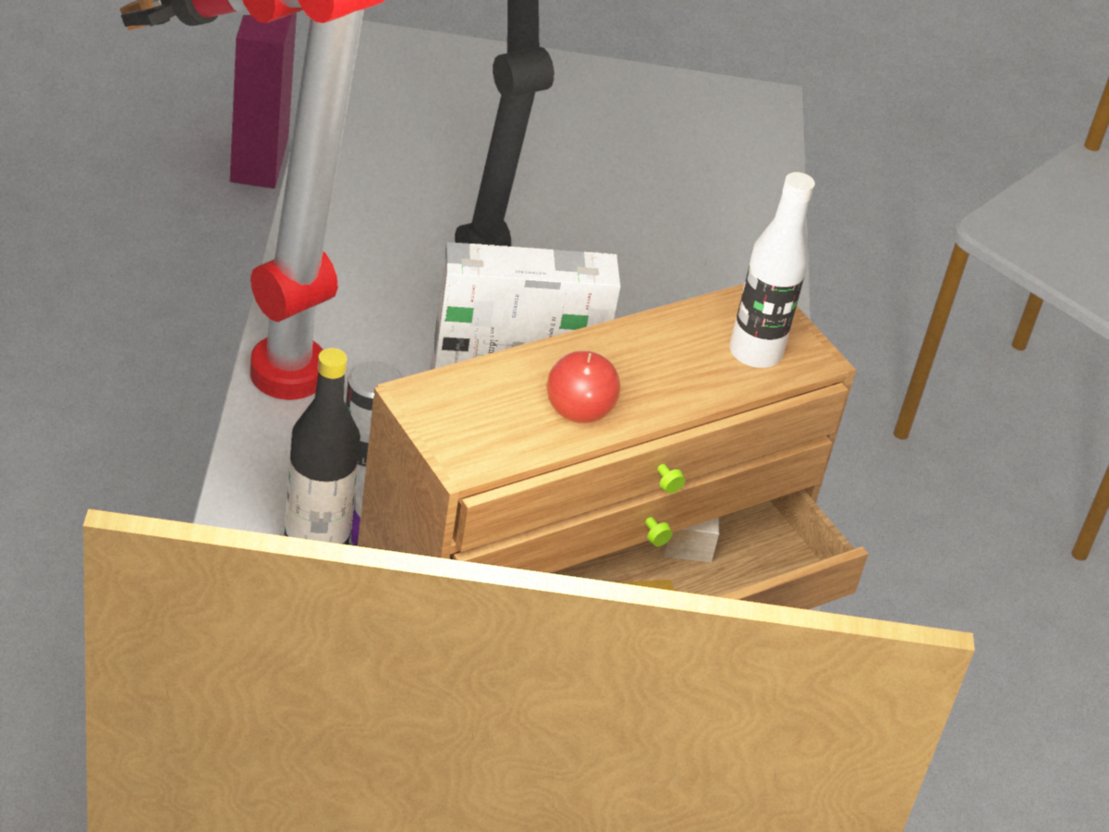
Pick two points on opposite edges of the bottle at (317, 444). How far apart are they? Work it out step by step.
Physical size: about 7.4 cm
Edges: (291, 442), (358, 448)
Apparent size = sqrt((358 - 291)^2 + (448 - 442)^2) = 67 px
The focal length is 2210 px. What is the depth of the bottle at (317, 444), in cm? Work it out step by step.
Distance from the camera = focal length * physical size / apparent size = 2210 * 7.4 / 67 = 244.1 cm
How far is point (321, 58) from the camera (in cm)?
240.4
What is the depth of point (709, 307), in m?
2.473
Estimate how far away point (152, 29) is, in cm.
451.2
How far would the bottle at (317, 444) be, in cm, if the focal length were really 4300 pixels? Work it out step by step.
Distance from the camera = focal length * physical size / apparent size = 4300 * 7.4 / 67 = 474.9 cm
